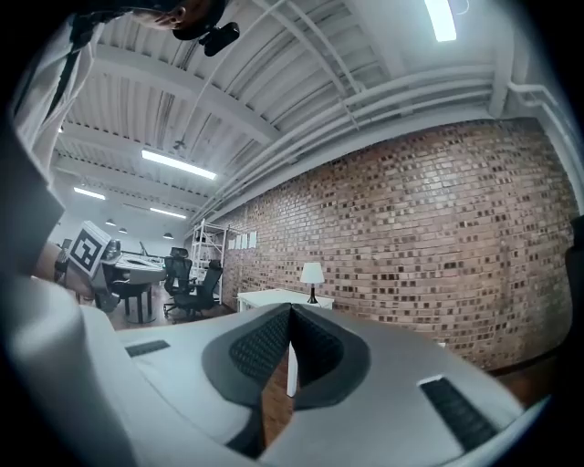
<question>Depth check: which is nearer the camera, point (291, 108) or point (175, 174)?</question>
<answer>point (291, 108)</answer>
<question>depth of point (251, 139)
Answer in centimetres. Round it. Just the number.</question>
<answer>177</answer>
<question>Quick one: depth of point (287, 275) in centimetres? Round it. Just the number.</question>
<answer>165</answer>
